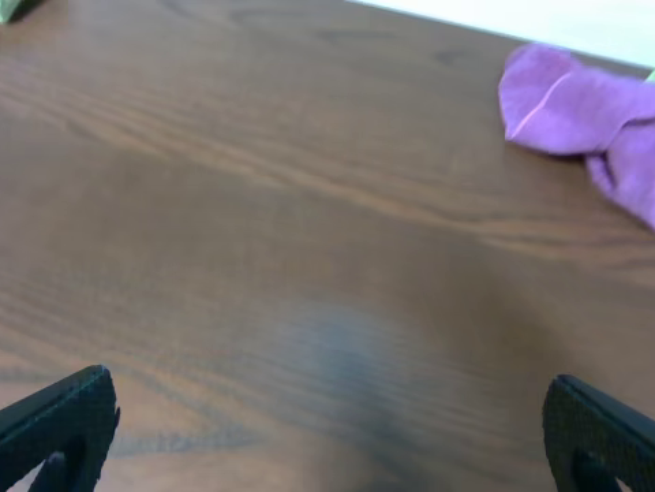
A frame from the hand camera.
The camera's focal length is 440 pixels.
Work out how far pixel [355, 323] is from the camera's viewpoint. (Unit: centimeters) 28.1 centimeters
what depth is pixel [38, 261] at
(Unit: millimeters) 284 millimeters
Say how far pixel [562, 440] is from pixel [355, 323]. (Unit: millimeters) 195 millimeters
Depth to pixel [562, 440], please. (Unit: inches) 3.5 inches
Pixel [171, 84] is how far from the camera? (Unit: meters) 0.413 meters
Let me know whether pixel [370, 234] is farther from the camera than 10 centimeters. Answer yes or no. Yes
